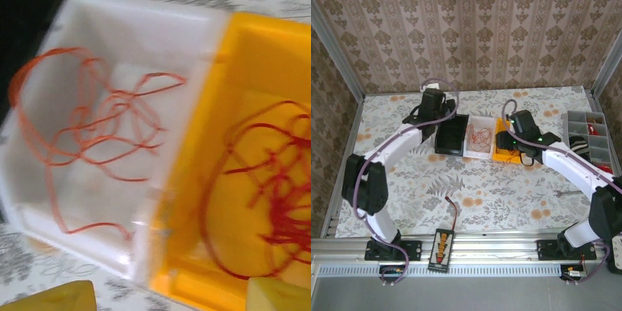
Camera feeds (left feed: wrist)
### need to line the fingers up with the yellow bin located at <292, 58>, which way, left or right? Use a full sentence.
Relative to the end effector, the yellow bin located at <292, 58> falls on the right.

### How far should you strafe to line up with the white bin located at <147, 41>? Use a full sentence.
The horizontal offset in the image from the tool tip to the white bin located at <147, 41> is 15 millimetres left.

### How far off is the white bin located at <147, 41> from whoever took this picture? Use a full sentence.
In this image, the depth of the white bin located at <147, 41> is roughly 254 millimetres.

